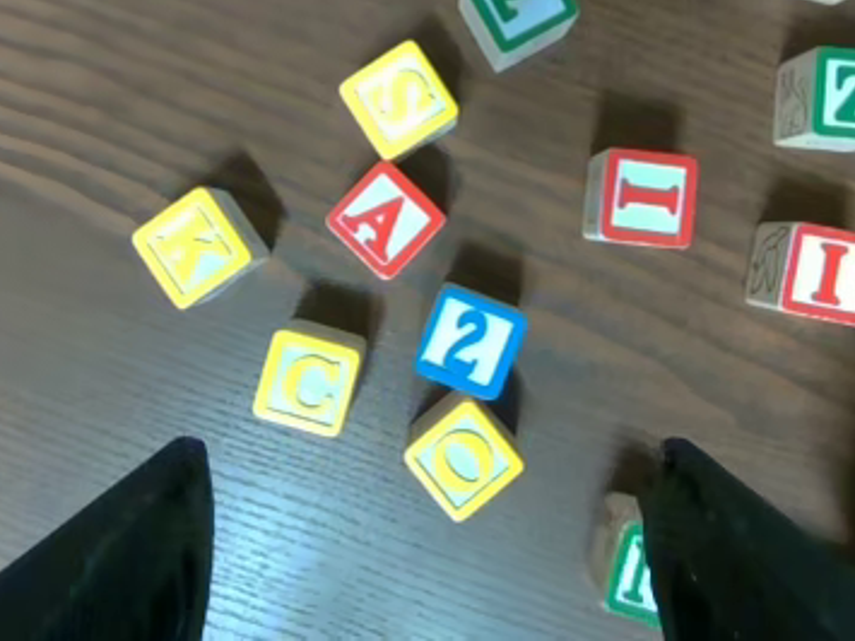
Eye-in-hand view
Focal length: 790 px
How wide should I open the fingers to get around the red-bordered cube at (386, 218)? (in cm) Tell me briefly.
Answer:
Best guess: 2.9 cm.
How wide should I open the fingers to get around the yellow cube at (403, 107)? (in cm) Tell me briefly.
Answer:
The yellow cube at (403, 107): about 3.0 cm.
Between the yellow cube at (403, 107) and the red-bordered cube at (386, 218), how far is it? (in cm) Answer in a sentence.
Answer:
I'd say 3.7 cm.
